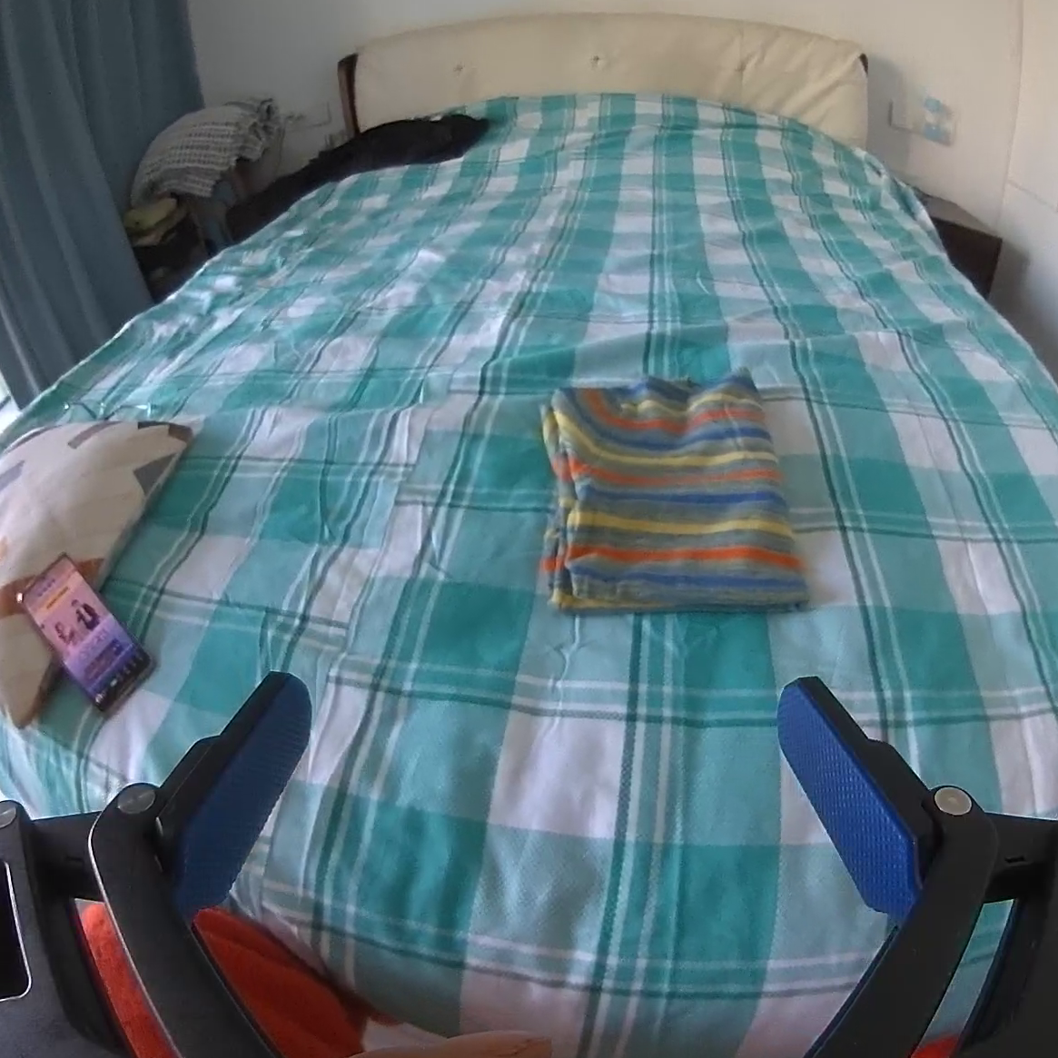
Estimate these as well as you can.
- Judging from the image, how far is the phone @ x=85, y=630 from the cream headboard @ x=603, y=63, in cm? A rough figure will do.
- My estimate is 176cm.
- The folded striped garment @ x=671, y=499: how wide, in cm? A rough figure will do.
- I'd estimate 18cm.
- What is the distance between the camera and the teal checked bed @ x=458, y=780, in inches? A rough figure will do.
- About 12in from the camera.
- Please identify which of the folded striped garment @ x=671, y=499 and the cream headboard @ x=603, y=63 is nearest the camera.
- The folded striped garment.
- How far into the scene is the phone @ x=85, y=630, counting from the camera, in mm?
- About 365mm.
